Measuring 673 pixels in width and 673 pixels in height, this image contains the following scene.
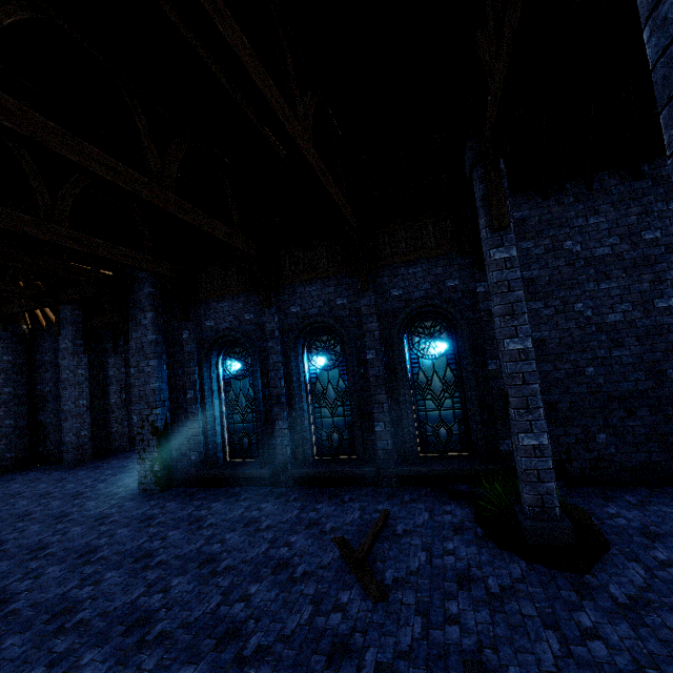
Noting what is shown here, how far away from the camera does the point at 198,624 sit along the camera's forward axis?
467 centimetres

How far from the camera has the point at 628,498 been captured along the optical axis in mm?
6855

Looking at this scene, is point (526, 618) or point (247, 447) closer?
point (526, 618)

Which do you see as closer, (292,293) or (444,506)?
(444,506)

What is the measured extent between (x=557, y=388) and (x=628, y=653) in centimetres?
528

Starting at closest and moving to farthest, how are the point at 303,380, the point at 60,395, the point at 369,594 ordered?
the point at 369,594
the point at 303,380
the point at 60,395

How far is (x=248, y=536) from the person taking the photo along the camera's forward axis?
23.1 feet

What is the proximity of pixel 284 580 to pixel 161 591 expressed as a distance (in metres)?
2.04

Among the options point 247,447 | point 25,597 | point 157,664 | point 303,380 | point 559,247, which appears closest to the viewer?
point 157,664

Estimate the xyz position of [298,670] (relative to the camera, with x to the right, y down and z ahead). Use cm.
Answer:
(-43, 375, 378)

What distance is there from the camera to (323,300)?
971cm

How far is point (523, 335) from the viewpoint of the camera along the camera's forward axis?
5.66 metres

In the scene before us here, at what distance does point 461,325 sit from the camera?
8344mm

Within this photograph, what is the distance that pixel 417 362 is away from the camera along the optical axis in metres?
9.23

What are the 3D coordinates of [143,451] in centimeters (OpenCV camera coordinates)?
(-614, 366, 1070)

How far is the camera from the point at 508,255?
579 centimetres

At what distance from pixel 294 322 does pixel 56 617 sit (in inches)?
291

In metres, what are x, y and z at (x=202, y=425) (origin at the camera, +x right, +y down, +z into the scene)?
(-4.26, 2.82, 10.70)

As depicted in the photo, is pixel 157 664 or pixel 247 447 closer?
pixel 157 664

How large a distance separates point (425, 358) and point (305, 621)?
6364mm

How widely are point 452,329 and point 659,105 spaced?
7.81 metres

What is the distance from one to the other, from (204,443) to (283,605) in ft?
22.1

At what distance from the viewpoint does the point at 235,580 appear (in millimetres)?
5562
